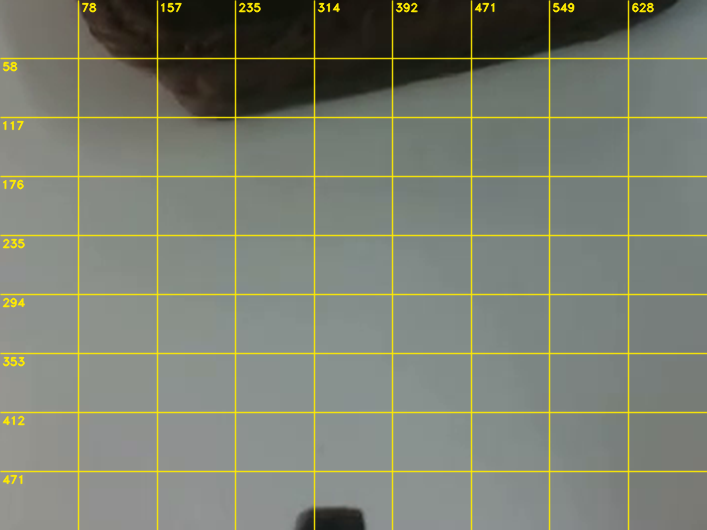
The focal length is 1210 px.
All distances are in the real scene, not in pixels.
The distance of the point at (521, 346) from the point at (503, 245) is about 1.8 inches.
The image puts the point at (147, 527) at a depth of 16.2 inches.
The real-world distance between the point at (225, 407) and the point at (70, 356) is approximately 2.3 inches.
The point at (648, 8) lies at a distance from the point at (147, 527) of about 11.7 inches.
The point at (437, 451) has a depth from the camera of 17.1 inches.
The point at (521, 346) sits 18.1 inches from the camera.
